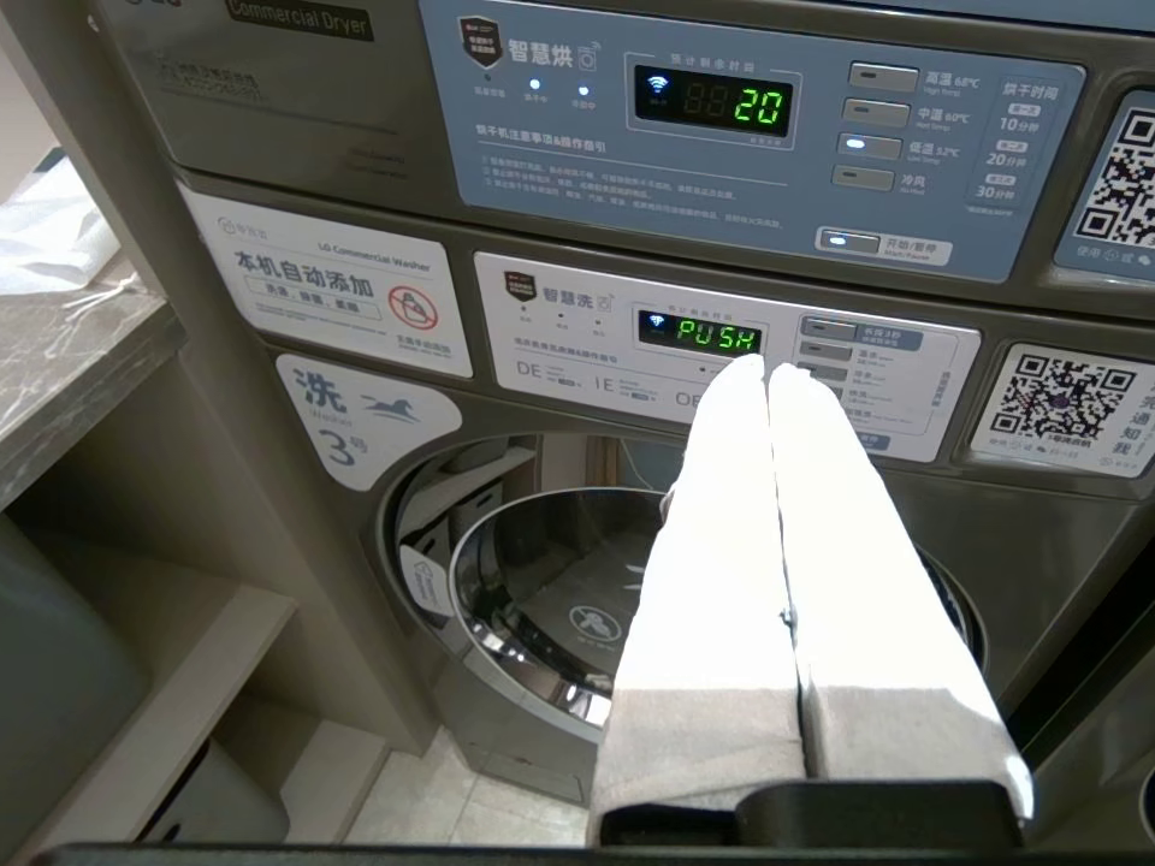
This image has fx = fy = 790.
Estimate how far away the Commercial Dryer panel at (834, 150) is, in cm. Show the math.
Actual size ≈ 27.4 cm
Endpoints: (442, 107), (1046, 174)
Size in pixels = √((1046 - 442)² + (174 - 107)²) = 608 px
Depth = focal length × actual size / size in pixels = 790 × 27.4 / 608 = 35.6 cm
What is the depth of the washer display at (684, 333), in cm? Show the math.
Actual size ≈ 6.9 cm
Endpoints: (638, 326), (760, 346)
Size in pixels = √((760 - 638)² + (346 - 326)²) = 124 px
Depth = focal length × actual size / size in pixels = 790 × 6.9 / 124 = 44.0 cm
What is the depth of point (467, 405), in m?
0.53
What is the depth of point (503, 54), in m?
0.34
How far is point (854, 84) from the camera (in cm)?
32.5
